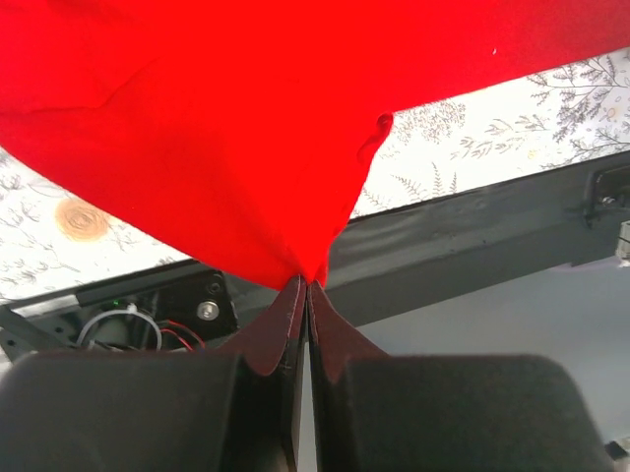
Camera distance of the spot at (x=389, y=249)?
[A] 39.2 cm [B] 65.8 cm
[A] 39.2 cm
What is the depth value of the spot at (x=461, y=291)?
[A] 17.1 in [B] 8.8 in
[A] 17.1 in
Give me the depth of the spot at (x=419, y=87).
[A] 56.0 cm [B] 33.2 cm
[B] 33.2 cm
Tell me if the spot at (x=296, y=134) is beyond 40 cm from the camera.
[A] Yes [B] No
[B] No
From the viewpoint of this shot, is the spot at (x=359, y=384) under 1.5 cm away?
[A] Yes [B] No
[B] No
